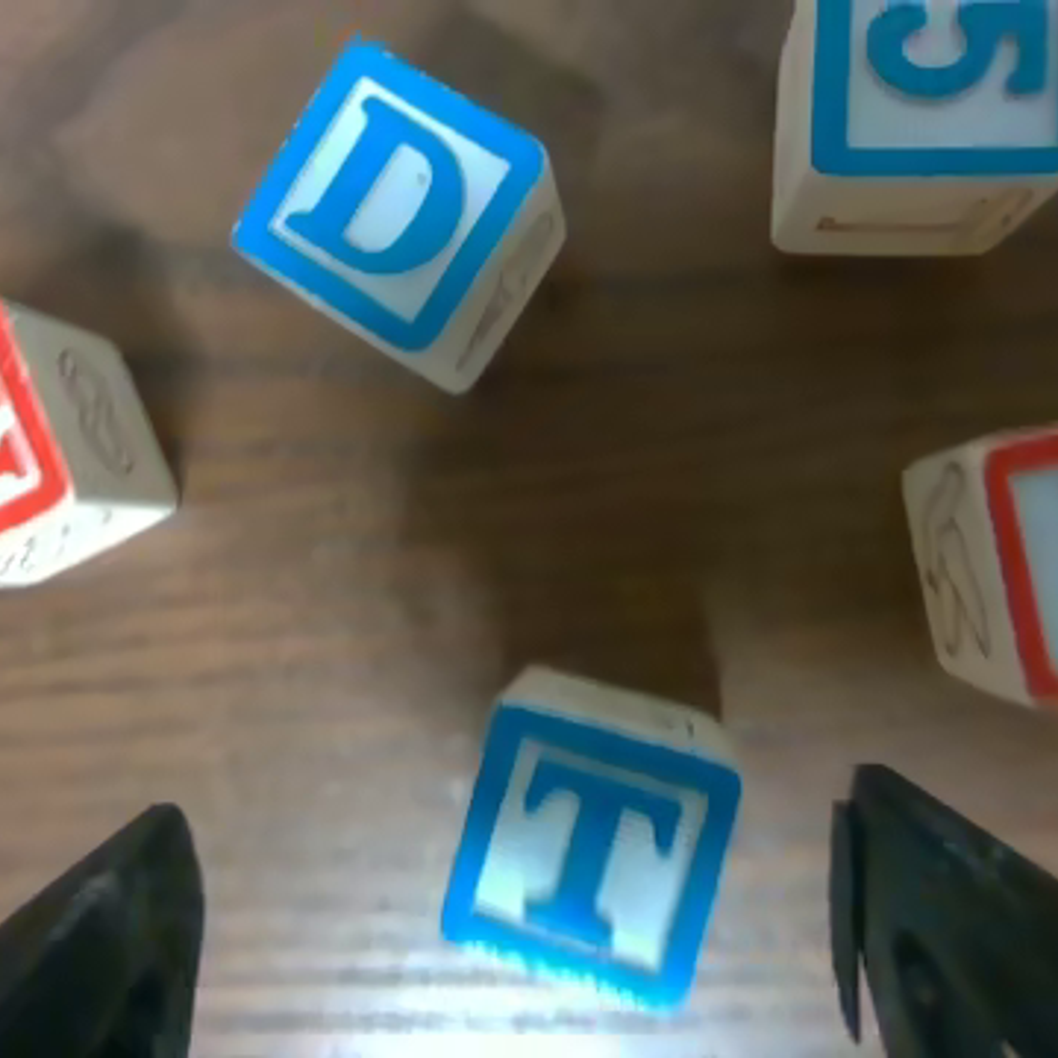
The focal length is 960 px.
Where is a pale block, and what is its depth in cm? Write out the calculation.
Position in the image: (401, 224)
Opposite edges: (341, 325), (477, 109)
Span in pixels = √((477 − 341)² + (325 − 109)²) = 255 px
True span ≈ 3.1 cm
Distance = focal length × true span / span in pixels = 960 × 3.1 / 255 = 11.7 cm
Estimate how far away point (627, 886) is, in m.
0.11
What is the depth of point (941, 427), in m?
0.14
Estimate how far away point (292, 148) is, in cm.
12.0
